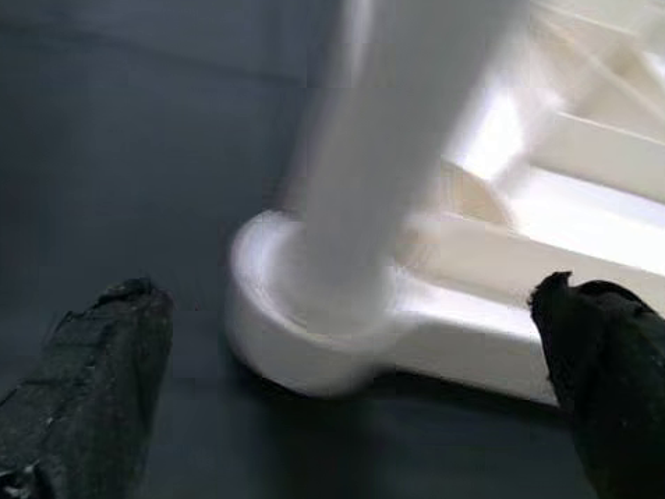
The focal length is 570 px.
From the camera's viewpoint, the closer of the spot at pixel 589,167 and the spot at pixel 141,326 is the spot at pixel 141,326.
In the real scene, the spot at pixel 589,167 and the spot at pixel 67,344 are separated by 305 millimeters, point to point.
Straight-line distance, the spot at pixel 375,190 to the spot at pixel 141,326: 64 millimeters.
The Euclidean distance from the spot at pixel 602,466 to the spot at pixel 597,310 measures 22 millimeters.
